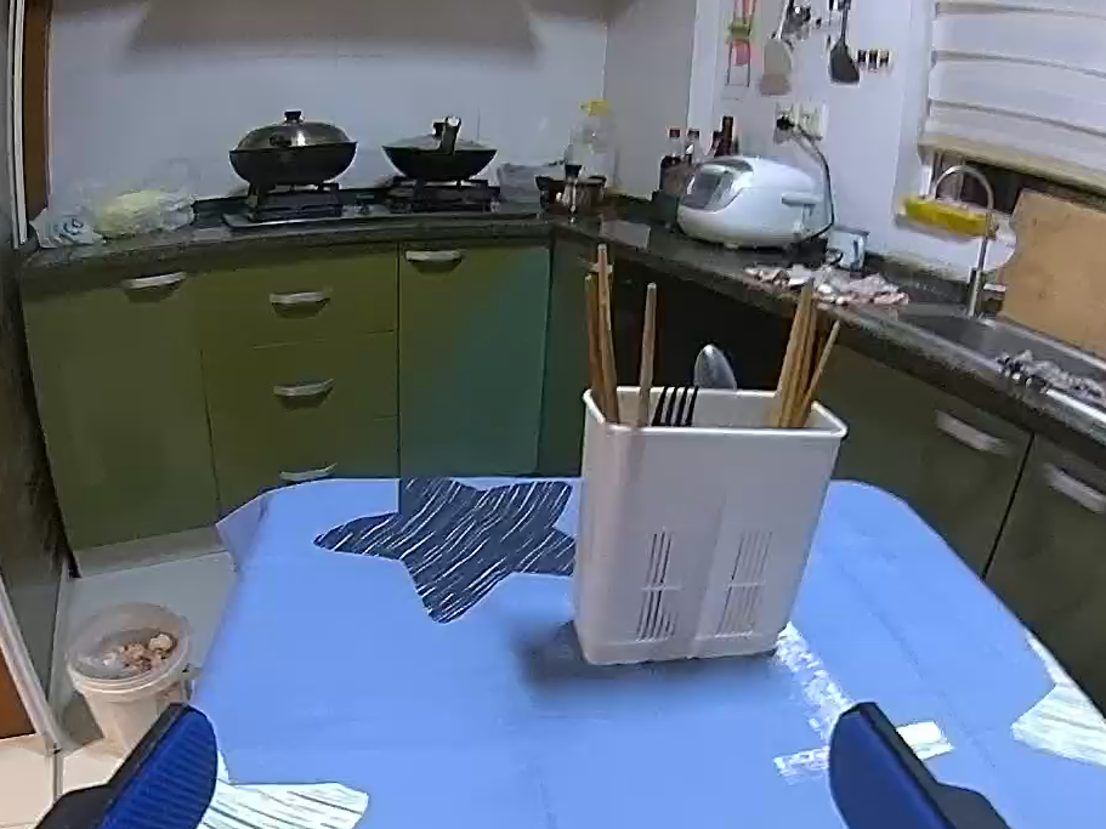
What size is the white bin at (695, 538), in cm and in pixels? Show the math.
Actual size ≈ 16.3 cm
Edges: (700, 657), (716, 390)
Apparent size = √((716 - 700)² + (657 - 390)²) = 267 px
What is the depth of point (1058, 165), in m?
1.114
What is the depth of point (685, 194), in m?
1.585
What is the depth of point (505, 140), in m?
2.140
